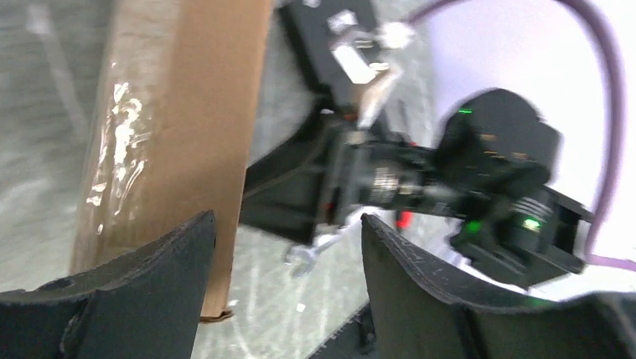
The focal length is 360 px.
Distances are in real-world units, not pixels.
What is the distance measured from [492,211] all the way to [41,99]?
0.34m

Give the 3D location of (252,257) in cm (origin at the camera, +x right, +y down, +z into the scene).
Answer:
(-7.2, 8.6, 39.6)

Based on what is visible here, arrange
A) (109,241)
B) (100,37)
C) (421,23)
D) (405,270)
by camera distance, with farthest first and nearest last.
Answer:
1. (421,23)
2. (100,37)
3. (109,241)
4. (405,270)

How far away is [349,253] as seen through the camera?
20.64 inches

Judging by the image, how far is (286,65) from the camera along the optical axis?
41.9 cm

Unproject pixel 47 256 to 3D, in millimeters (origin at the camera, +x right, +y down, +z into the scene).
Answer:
(-199, 57, 255)

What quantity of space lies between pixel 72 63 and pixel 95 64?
0.052 feet

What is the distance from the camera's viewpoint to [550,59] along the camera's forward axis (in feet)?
2.00

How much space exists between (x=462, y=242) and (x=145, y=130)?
24.6 cm

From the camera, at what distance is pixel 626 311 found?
34 millimetres

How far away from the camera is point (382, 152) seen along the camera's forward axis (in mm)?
279

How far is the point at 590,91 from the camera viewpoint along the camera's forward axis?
0.59 metres

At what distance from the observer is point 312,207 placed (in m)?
0.27

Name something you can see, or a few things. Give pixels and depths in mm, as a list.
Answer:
- box (183, 100): 164 mm

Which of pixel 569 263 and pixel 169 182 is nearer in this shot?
pixel 169 182

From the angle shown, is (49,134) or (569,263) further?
(569,263)

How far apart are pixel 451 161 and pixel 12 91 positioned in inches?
12.07

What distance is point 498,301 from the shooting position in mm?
64
